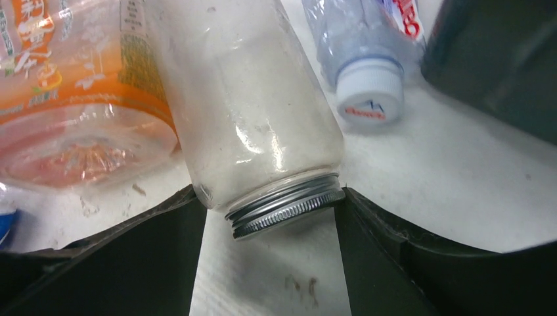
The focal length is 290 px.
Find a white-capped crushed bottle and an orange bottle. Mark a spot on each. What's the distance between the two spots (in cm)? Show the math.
White-capped crushed bottle: at (368, 92), depth ≈ 12.7 cm
Orange bottle: at (72, 99), depth ≈ 12.9 cm
Offset across the image ≈ 13.4 cm
Depth offset = 12.9 − 12.7 = 0.2 cm
Distance = √(offset across the image² + depth offset²) = √(13.4² + 0.2²) = 13.4 cm
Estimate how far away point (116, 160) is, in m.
0.165
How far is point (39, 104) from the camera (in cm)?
13.1
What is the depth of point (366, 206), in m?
0.111
